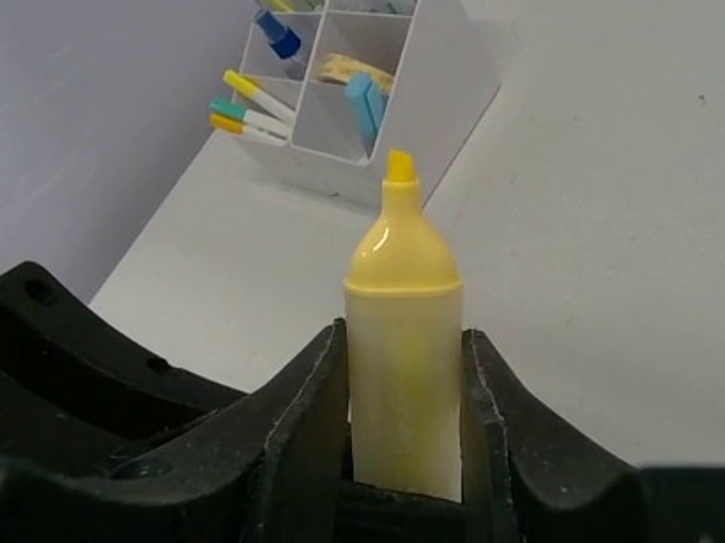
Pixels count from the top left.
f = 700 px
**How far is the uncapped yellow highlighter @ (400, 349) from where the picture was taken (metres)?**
Around 0.137m.

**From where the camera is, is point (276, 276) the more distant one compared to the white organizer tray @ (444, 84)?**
yes

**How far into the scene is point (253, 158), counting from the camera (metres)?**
0.704m.

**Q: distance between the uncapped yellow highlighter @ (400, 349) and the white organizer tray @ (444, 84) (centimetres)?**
Estimated: 40.7cm.

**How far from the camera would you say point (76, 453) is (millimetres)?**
135mm, roughly.

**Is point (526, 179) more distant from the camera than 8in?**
yes

